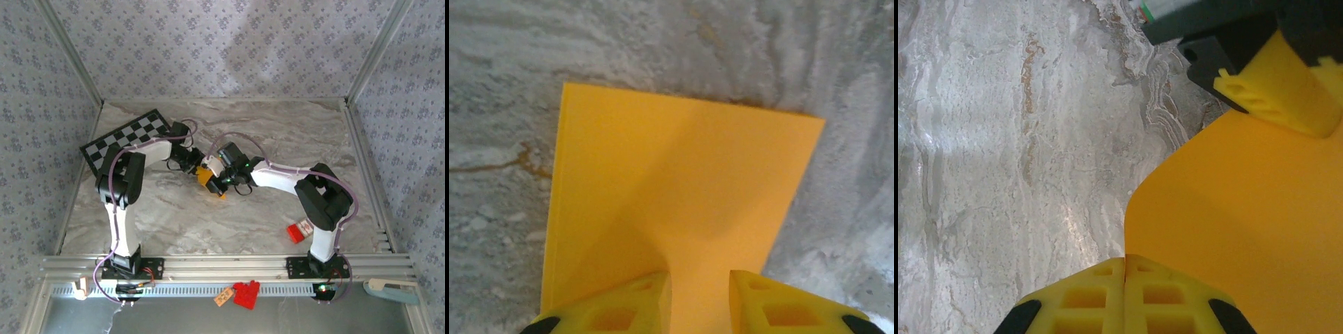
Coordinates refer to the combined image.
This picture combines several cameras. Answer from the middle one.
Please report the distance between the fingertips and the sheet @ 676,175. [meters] 0.037 m from the fingertips.
